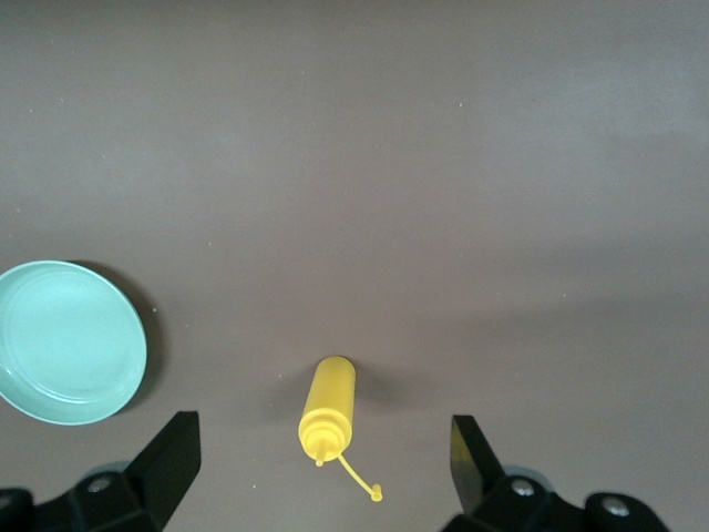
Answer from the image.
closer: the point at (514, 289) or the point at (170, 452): the point at (170, 452)
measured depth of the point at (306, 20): 44.8 centimeters
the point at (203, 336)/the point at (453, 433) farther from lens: the point at (203, 336)
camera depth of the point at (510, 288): 49.3 centimeters
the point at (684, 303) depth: 49.2 centimeters
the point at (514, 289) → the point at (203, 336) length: 37.0 centimeters
